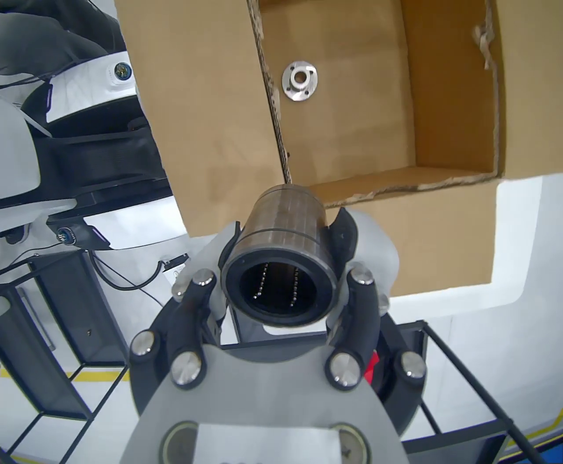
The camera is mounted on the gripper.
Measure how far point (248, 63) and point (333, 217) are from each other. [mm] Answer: Somewhere around 176 millimetres.
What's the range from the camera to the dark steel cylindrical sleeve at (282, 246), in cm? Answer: Roughly 8.4 centimetres from the viewpoint.
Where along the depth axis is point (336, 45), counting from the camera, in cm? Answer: Looks like 30.6 centimetres.
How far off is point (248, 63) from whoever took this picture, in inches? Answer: 7.6 inches from the camera.
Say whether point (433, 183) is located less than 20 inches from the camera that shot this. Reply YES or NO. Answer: YES
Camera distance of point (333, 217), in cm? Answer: Looks like 23.4 centimetres.
